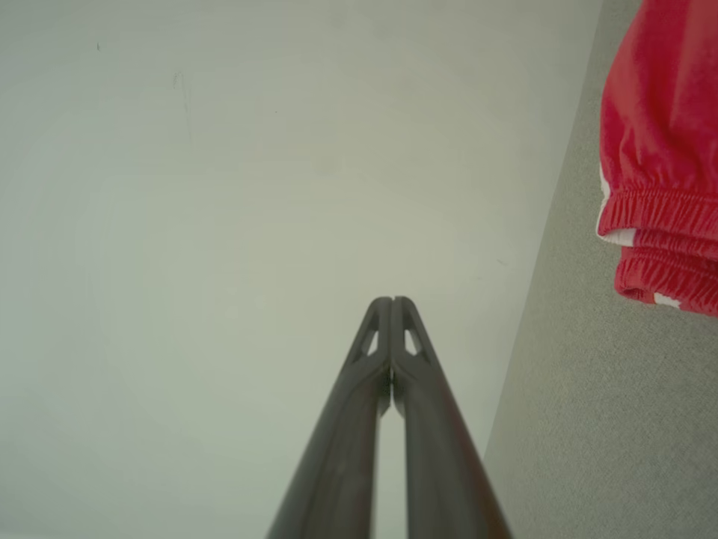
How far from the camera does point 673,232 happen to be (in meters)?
0.131

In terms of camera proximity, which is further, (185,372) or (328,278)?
(185,372)

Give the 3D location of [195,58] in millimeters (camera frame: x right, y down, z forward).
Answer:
(-213, -278, 527)

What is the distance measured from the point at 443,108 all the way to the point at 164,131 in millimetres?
397

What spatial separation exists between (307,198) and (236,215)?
0.379 ft

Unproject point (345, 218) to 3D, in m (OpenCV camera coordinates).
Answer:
(-0.019, -0.080, 0.588)

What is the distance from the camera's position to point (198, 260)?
641 millimetres

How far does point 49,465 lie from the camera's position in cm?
87.5

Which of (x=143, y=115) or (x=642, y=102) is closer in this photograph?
(x=642, y=102)

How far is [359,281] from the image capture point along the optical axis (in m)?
0.625

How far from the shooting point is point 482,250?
57.7cm

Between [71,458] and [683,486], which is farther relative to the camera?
[71,458]

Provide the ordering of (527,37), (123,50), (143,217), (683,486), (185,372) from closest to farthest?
1. (683,486)
2. (527,37)
3. (123,50)
4. (143,217)
5. (185,372)

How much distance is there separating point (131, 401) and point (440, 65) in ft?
2.732

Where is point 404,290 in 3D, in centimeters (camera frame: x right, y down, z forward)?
(7.7, 3.5, 62.1)

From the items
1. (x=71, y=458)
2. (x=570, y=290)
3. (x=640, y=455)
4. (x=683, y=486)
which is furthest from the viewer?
(x=71, y=458)

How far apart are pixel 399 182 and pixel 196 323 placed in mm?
436

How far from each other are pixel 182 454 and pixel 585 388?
0.856 m

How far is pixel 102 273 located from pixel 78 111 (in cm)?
25.3

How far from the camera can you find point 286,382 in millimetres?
719

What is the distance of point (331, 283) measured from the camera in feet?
2.074

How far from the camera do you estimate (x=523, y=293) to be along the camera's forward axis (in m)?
0.591

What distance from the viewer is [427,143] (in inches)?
20.91
